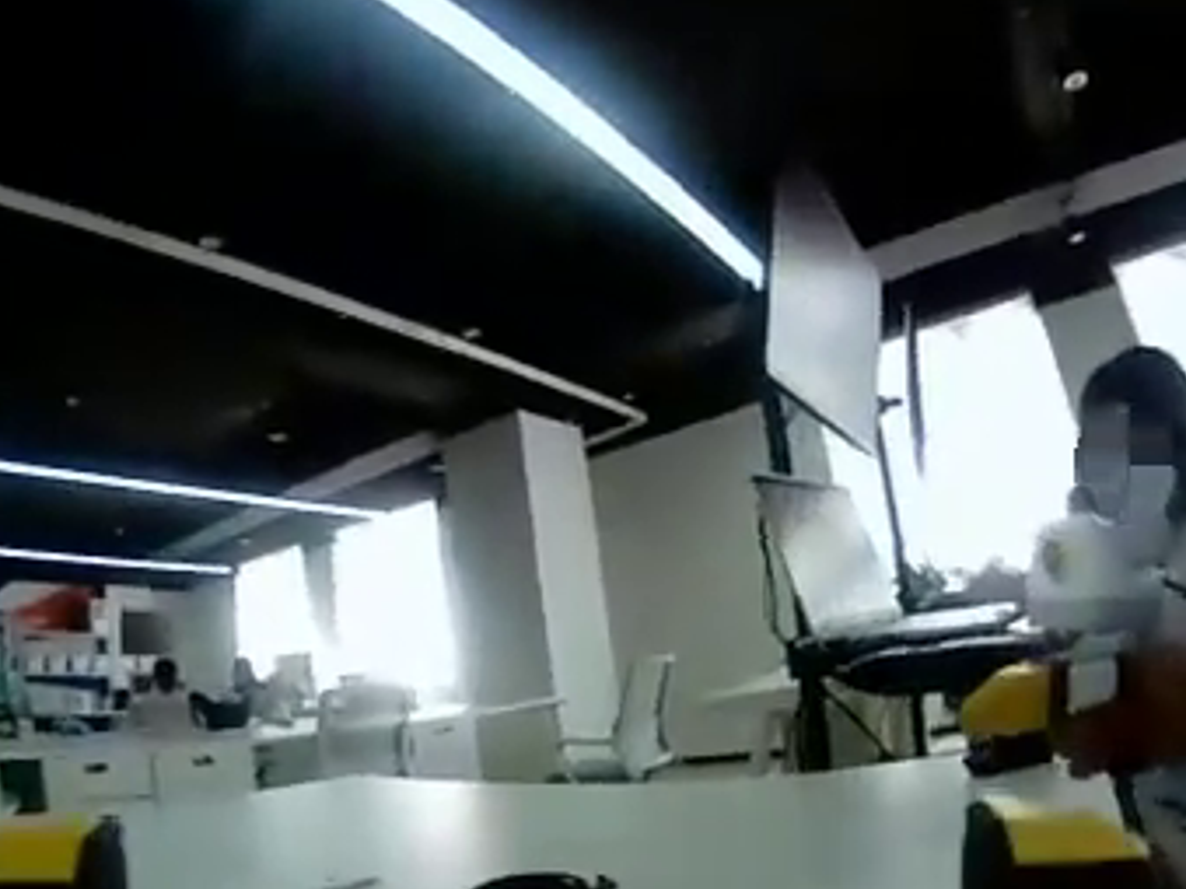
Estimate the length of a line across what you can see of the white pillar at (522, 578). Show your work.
True size ≈ 98.7 cm
Opposite edges: (454, 588), (600, 568)
Size in pixels = √((600 − 454)² + (588 − 568)²) = 147 px
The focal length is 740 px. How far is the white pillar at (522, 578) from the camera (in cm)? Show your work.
Depth = focal length × true size ÷ size in pixels = 740 × 98.7 ÷ 147 = 496.9 cm
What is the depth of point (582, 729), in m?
4.401
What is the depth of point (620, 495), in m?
5.957
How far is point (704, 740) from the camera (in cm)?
508.8
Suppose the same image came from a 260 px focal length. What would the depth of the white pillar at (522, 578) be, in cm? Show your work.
Depth = focal length × true size ÷ size in pixels = 260 × 98.7 ÷ 147 = 174.6 cm
